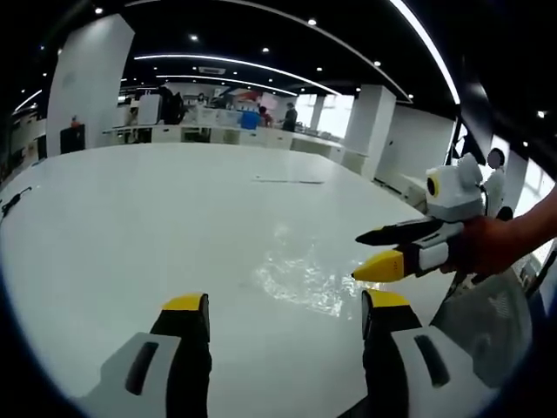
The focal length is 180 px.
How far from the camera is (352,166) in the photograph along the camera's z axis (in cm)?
386.7

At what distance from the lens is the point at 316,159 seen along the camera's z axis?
3.879ft

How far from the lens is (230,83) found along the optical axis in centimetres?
514.4

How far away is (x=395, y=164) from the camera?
4.378 meters

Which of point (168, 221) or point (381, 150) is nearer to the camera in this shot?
point (168, 221)

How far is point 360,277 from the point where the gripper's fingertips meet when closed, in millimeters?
82

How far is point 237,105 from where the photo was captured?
17.371 feet

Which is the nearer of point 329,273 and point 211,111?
point 329,273

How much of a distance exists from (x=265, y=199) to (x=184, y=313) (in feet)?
1.320

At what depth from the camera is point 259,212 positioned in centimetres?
40.4

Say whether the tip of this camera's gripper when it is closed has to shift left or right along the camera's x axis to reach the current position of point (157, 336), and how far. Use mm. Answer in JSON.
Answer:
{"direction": "left", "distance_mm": 51}

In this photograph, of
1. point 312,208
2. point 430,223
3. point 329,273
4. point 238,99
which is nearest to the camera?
point 430,223

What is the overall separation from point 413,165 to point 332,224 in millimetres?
4961

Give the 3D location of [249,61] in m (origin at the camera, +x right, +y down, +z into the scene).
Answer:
(-0.948, -4.111, 3.843)

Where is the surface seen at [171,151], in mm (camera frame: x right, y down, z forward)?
(-521, -270, 710)

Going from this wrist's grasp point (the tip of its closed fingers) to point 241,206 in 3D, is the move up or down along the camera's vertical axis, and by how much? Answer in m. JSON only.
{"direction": "up", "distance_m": 0.056}

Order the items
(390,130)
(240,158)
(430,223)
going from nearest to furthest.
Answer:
(430,223) → (240,158) → (390,130)

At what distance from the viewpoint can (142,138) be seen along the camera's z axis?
2.905 metres

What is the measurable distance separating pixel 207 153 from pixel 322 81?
5.676 m

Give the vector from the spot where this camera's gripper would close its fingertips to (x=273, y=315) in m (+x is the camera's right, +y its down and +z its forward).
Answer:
(-0.009, 0.075, 0.068)

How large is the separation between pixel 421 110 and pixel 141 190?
5.809m

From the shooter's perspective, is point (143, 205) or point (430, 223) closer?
point (430, 223)

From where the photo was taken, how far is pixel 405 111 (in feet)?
12.783

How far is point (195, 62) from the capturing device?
3719mm

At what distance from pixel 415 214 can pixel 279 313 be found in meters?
0.781

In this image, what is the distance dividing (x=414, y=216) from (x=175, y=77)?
717.0 centimetres

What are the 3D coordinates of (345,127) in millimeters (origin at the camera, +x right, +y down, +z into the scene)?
(1864, -2440, 4906)
